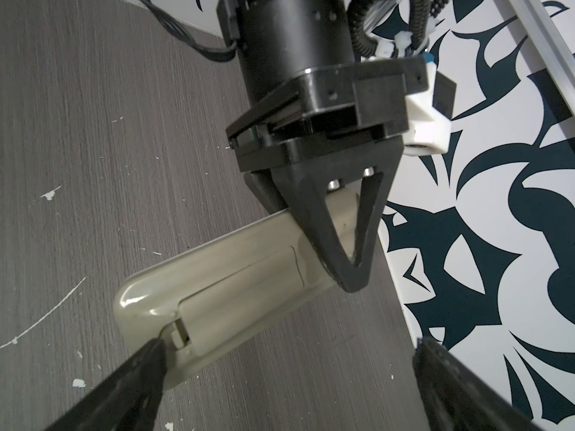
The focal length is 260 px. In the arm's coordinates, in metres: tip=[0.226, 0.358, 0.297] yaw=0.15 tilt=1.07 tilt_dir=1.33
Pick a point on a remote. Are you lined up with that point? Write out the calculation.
Remote: pixel (236, 286)
Spot straight below the gripper: (149, 351)
Error right in the image ≈ -0.013 m, after correcting for the viewing angle (in raw pixels, the point is right of the landing spot)
Error up in the image ≈ 0.025 m
Image right, in the arm's axes = (cos(yaw), sin(yaw)) = (cos(0.15), sin(0.15)) = (0.989, 0.149)
Image up, in the arm's axes = (-sin(yaw), cos(yaw)) = (-0.149, 0.989)
Move = error right × image right + error up × image up = -0.013 × (0.989, 0.149) + 0.025 × (-0.149, 0.989) = (-0.017, 0.023) m
New position = tip + move = (0.226, 0.358) + (-0.017, 0.023) = (0.209, 0.381) m
Distance to move = √((-0.017)² + 0.023²) = 0.029 m
Lined up (within 0.02 m)? 0.029 ≥ 0.02, so no
